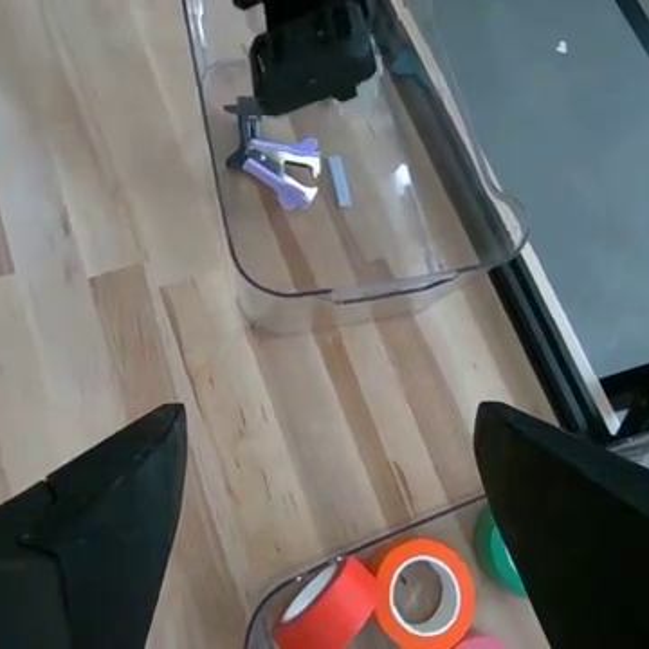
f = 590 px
Q1. How far is the orange tape roll located at column 329, row 613 in front of your fingers, counting only the direction they point?
A1. 13.2 centimetres from the fingertips.

Q2. Vertical offset of the orange tape roll located at column 329, row 613 w.r.t. gripper axis, gripper frame.
A2. Offset is 18.8 centimetres down.

